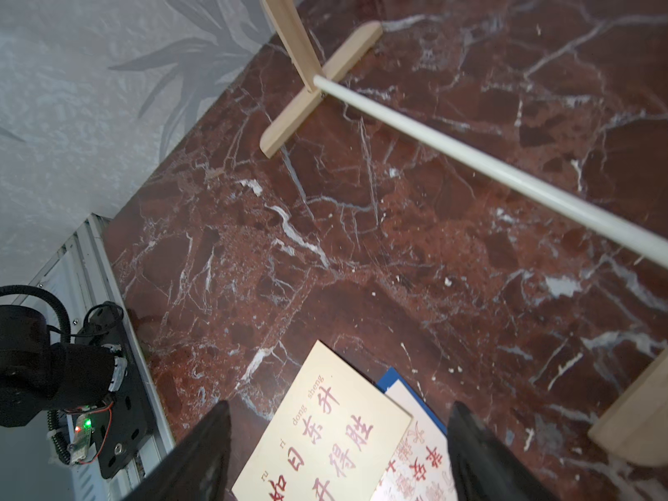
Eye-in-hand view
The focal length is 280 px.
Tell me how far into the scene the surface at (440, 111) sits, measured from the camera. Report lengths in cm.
Approximately 30.2 cm.

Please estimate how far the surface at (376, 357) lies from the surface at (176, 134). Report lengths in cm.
About 54.1 cm.

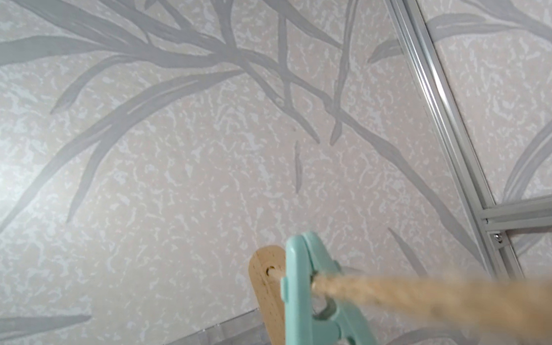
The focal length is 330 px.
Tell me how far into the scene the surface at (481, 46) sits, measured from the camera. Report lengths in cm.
Approximately 43.4 cm.

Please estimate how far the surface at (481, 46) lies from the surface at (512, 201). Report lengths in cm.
About 20.7 cm.

